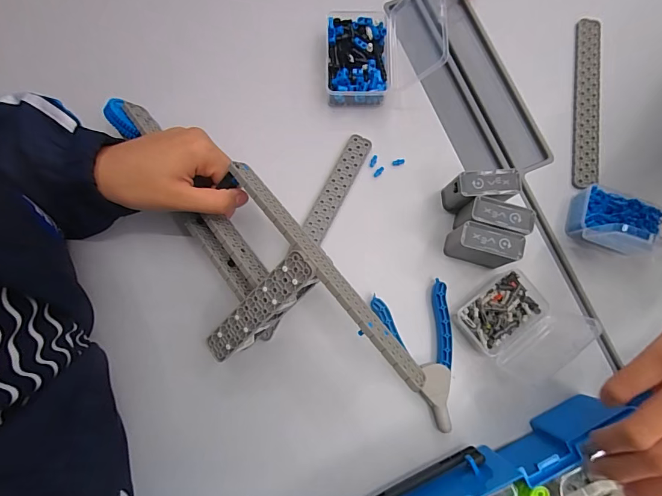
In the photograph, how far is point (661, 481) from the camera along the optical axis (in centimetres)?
23.1

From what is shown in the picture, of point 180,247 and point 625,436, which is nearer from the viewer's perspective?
point 625,436

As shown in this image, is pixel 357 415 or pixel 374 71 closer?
pixel 357 415

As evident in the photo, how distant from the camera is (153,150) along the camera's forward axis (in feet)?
0.963

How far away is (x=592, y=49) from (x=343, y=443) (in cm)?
49.2

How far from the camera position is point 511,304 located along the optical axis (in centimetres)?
34.7

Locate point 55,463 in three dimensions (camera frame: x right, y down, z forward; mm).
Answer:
(-144, 113, 197)

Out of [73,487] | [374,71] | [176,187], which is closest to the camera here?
[73,487]

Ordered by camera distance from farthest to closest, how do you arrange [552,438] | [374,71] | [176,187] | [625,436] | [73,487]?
[374,71]
[552,438]
[176,187]
[625,436]
[73,487]

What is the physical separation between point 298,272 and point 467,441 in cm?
22.2

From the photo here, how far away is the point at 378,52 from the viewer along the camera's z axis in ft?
1.299

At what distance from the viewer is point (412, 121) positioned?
0.400 meters

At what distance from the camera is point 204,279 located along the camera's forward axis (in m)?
0.361

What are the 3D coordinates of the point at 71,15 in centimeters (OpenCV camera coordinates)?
(-39.5, -35.4, 57.3)

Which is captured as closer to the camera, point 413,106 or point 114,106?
point 114,106

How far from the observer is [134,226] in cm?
37.4

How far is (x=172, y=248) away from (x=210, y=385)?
0.450ft

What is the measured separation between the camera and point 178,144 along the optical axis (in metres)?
0.293

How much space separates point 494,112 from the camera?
1.396 ft

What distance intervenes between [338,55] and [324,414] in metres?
0.359

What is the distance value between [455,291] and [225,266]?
0.218 meters

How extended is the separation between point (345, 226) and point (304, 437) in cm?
20.2

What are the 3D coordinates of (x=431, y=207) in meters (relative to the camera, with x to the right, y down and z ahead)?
(0.104, -0.042, 0.386)
